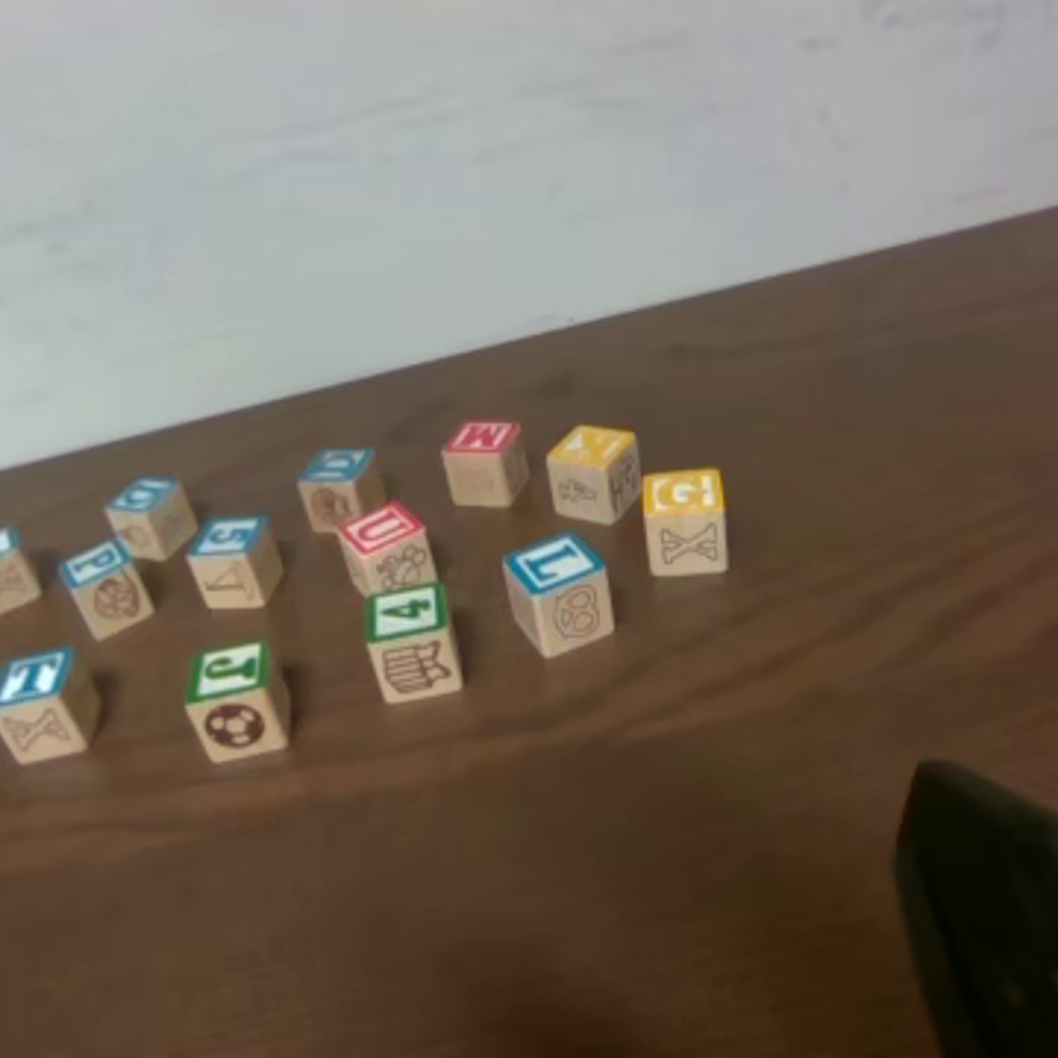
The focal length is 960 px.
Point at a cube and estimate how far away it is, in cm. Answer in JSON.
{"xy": [592, 459], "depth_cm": 40.5}
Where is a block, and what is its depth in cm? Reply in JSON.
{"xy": [553, 571], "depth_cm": 35.0}
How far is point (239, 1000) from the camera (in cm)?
26.9
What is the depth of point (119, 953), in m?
0.292
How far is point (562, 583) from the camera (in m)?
0.344
